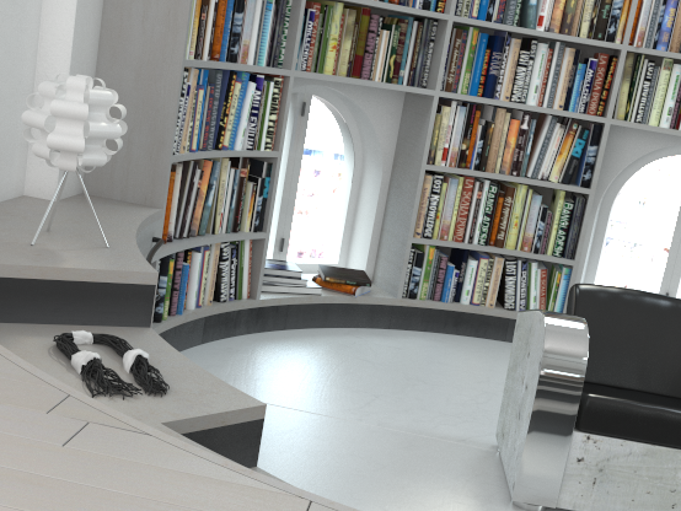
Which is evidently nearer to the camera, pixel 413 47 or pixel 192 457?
pixel 192 457

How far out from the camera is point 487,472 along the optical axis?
402 cm

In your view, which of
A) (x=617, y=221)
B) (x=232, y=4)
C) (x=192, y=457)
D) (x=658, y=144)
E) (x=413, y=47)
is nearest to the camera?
(x=192, y=457)

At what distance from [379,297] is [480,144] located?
97 cm

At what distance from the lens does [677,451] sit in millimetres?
3651

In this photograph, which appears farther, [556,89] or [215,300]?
[556,89]

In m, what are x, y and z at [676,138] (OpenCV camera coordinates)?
(1.83, -0.64, 6.04)

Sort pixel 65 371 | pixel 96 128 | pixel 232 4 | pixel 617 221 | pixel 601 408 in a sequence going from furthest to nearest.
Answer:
1. pixel 617 221
2. pixel 232 4
3. pixel 601 408
4. pixel 96 128
5. pixel 65 371

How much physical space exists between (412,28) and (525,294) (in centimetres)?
157

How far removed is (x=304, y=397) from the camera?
14.8 ft

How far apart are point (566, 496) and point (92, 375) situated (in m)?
1.76

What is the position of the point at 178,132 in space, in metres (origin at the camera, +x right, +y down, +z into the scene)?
(-0.65, -0.50, 4.41)

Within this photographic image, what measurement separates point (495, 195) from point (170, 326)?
2058mm

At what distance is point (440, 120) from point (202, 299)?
162 cm

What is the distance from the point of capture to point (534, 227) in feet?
19.4

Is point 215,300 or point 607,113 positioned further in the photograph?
point 607,113

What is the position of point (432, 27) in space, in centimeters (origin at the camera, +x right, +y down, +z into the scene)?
(46, -116, 561)

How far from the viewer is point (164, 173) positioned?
431cm

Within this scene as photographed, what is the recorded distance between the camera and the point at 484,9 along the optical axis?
5644 millimetres

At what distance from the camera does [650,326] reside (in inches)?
162

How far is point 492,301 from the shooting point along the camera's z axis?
19.6ft

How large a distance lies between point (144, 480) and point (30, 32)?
256cm

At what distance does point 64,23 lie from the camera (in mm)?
3992
